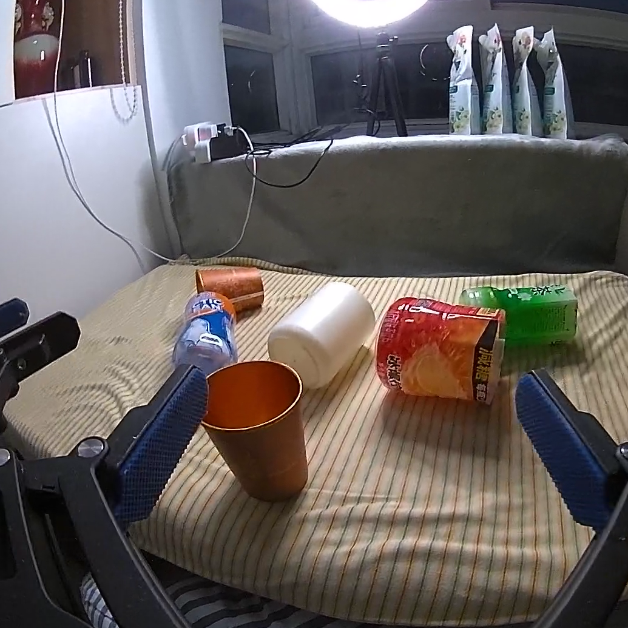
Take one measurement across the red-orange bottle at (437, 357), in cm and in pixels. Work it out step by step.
Real size ≈ 7.8 cm
Edges: (432, 397), (445, 303)
Apparent size = √((445 − 432)² + (397 − 303)²) = 95 px
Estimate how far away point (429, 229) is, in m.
0.585
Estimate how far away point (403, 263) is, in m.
0.616
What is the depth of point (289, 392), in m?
0.241
